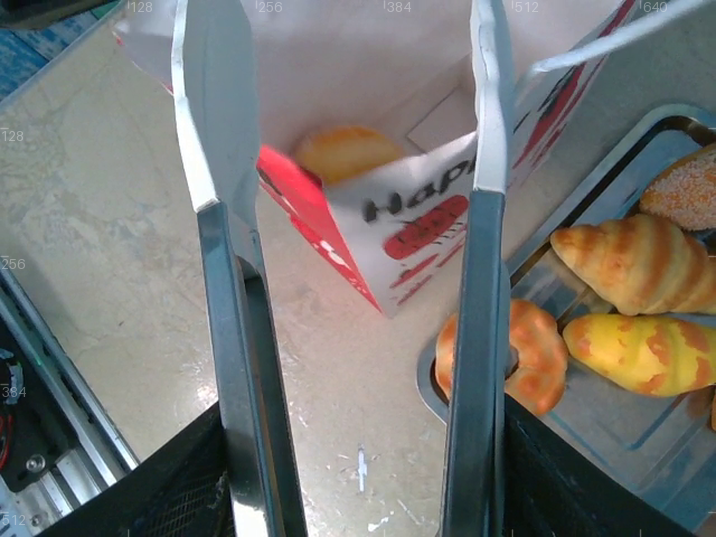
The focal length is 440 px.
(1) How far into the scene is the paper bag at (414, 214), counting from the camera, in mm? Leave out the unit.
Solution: 171
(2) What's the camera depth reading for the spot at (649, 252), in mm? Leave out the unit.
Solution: 324
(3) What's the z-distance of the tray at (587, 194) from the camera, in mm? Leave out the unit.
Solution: 386
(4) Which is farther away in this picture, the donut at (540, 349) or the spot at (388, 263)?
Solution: donut at (540, 349)
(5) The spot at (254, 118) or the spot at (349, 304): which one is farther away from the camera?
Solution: spot at (349, 304)
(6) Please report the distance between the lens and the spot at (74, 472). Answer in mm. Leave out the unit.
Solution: 399
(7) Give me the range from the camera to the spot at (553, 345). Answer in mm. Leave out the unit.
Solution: 344
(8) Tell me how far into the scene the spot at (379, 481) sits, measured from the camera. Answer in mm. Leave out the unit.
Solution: 366
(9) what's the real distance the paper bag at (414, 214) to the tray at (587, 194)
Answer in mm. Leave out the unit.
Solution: 285
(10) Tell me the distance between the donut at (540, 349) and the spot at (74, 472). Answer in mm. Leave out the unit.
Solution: 427
